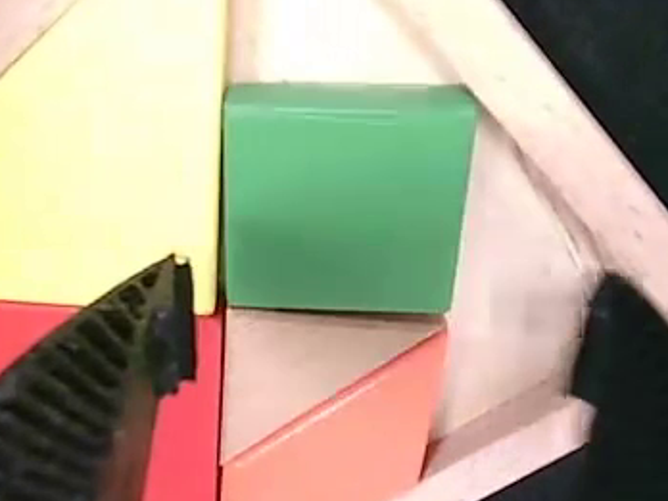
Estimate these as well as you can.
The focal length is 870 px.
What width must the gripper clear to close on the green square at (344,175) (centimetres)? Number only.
3.7
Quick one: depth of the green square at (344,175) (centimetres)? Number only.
13.1
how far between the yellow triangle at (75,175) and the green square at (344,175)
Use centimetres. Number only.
4.2
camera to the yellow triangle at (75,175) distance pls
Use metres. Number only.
0.137
